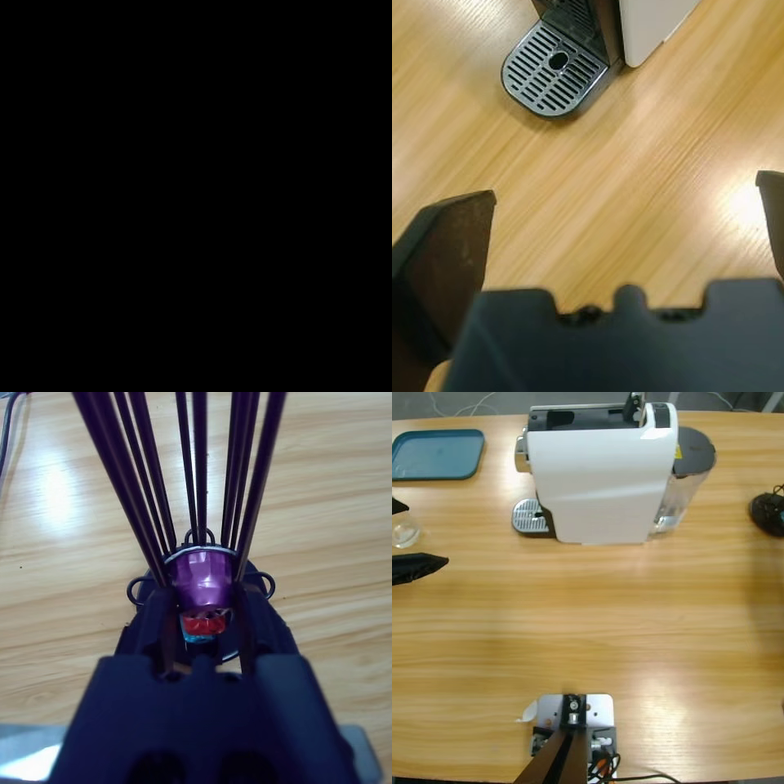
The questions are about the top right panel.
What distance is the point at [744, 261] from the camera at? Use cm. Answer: about 28 centimetres
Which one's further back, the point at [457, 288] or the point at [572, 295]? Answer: the point at [572, 295]
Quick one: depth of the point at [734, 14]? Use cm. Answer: about 33 centimetres
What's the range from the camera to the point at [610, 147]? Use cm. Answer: about 32 centimetres
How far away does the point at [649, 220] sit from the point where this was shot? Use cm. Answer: about 30 centimetres
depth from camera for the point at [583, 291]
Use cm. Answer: about 29 centimetres
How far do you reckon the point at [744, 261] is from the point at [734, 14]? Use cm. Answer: about 24 centimetres
